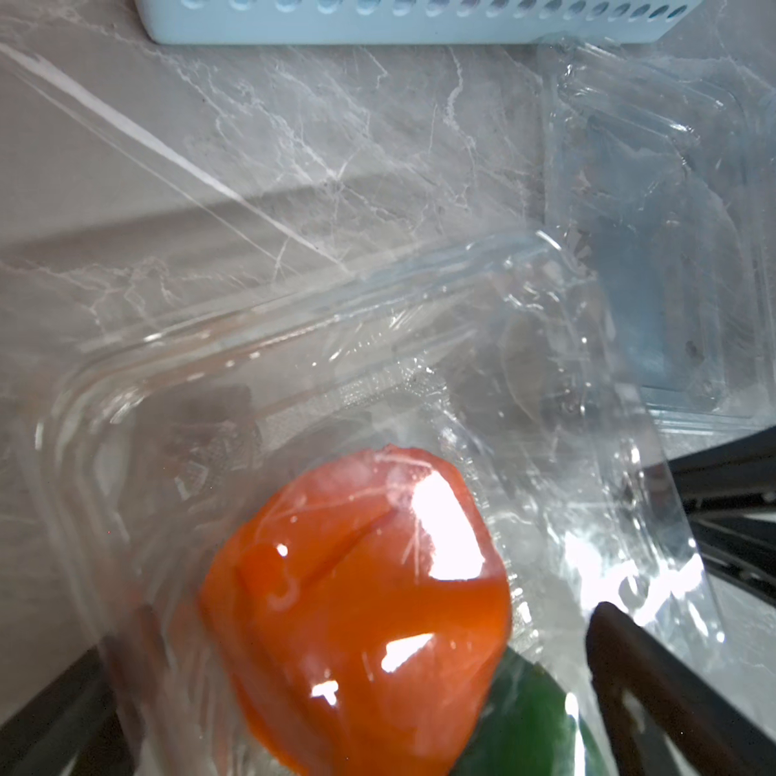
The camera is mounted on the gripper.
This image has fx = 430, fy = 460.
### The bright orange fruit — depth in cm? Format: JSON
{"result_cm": 8.7}

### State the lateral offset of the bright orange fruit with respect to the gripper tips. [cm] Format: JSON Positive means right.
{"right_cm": -0.8}

